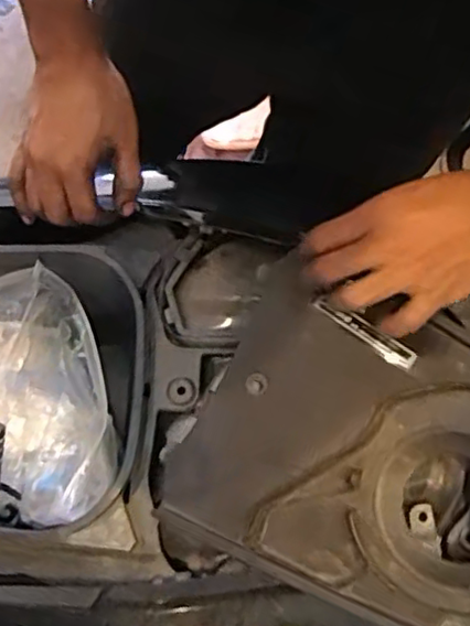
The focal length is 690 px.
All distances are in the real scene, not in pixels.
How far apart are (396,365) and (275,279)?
9.9cm

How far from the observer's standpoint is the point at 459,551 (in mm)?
474

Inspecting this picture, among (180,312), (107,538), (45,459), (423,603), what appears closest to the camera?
(423,603)

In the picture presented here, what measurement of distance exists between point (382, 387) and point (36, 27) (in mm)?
329

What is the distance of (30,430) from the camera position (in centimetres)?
58.6

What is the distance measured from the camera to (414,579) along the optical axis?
1.384 feet

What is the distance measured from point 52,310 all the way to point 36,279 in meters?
0.035

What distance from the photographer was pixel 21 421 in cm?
57.5

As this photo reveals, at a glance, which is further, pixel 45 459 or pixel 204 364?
pixel 45 459

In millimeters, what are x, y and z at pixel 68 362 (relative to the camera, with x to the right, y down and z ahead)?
(-139, 41, 575)

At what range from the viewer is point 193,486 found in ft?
1.547

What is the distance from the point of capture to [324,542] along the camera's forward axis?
44.7 centimetres

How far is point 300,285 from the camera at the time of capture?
18.69 inches

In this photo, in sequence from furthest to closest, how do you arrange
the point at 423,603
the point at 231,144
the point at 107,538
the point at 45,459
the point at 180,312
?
the point at 231,144 → the point at 45,459 → the point at 180,312 → the point at 107,538 → the point at 423,603

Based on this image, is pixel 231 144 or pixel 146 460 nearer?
pixel 146 460

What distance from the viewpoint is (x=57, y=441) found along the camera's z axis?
575 mm

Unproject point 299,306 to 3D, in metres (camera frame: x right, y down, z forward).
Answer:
(0.043, -0.005, 0.473)

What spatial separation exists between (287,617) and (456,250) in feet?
0.814

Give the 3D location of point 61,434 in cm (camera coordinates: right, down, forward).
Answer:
(-14.8, 10.3, 58.8)

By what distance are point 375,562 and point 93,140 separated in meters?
0.325

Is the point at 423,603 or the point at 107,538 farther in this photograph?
the point at 107,538

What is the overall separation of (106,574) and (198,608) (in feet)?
0.217

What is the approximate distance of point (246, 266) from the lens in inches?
20.93
